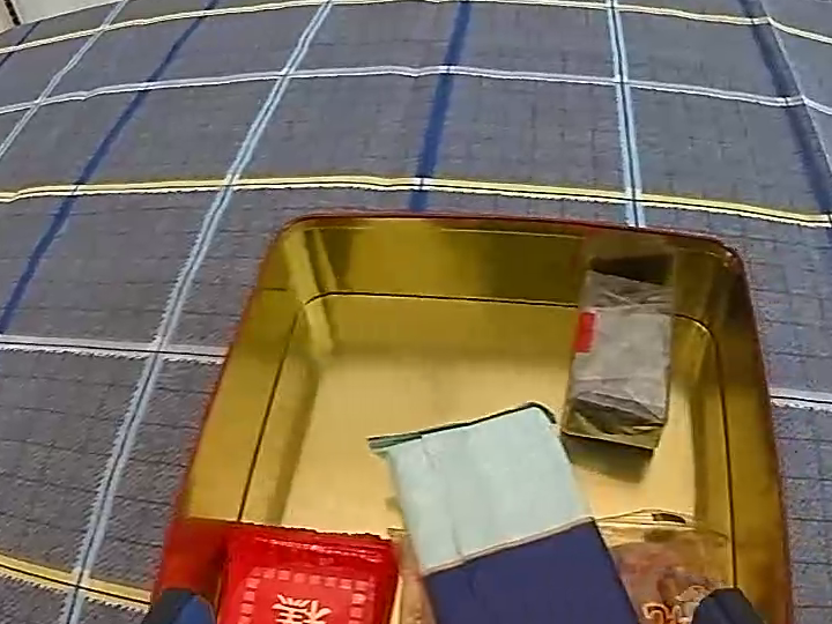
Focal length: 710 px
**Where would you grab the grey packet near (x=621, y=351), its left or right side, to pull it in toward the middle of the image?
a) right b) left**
b) left

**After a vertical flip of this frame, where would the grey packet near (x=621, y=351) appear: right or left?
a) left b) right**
b) right

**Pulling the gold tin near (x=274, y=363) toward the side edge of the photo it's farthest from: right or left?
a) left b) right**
b) right

